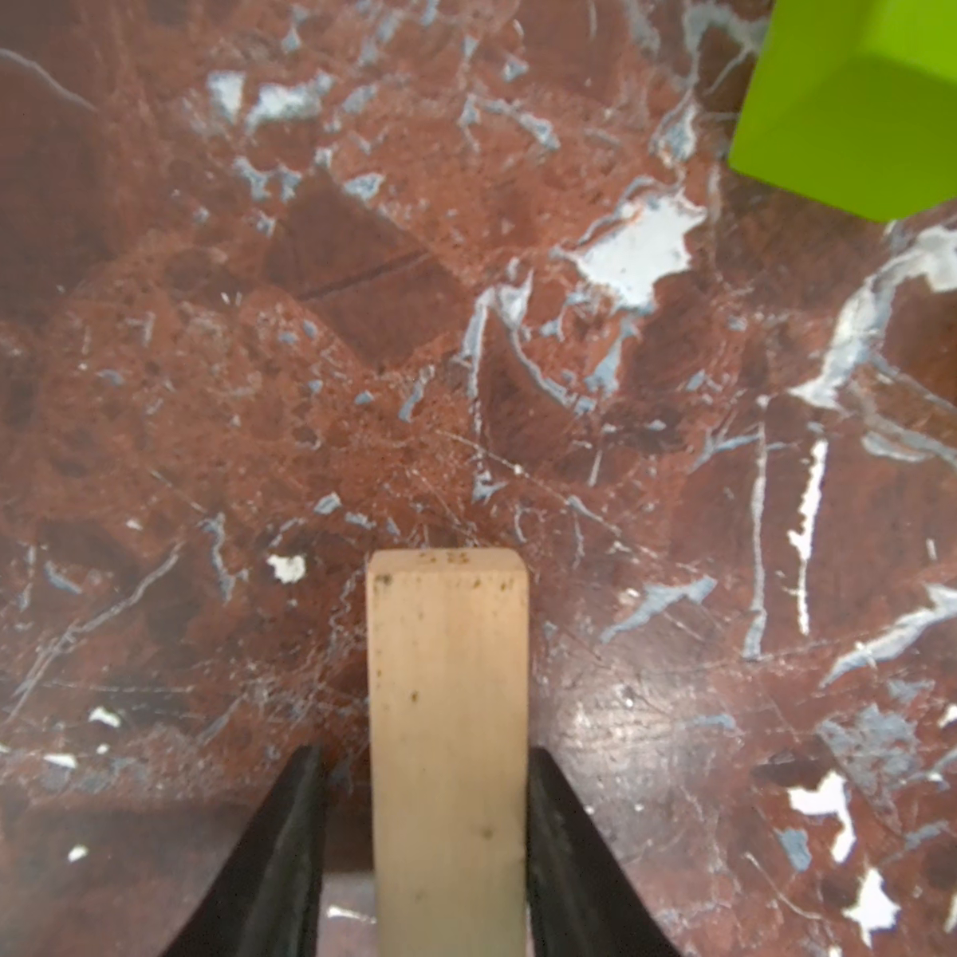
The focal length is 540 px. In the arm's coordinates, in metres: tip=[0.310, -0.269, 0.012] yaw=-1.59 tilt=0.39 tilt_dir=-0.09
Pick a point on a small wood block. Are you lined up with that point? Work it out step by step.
Small wood block: at (450, 596)
Where the gripper would land: (424, 787)
Error right in the image ≈ 0.004 m
Error up in the image ≈ 0.036 m
Image right, in the arm's axes = (cos(yaw), sin(yaw)) = (cos(-1.59), sin(-1.59)) = (-0.019, -1.000)
Image up, in the arm's axes = (-sin(yaw), cos(yaw)) = (1.000, -0.019)
Move = error right · image right + error up · image up = 0.004 · (-0.019, -1.000) + 0.036 · (1.000, -0.019) = (0.036, -0.005) m
Target = tip + move = (0.310, -0.269) + (0.036, -0.005) = (0.346, -0.274) m
Length of the move = √(0.036² + (-0.005)²) = 0.036 m
Lined up (within 0.02 m)? 0.036 ≥ 0.02, so no
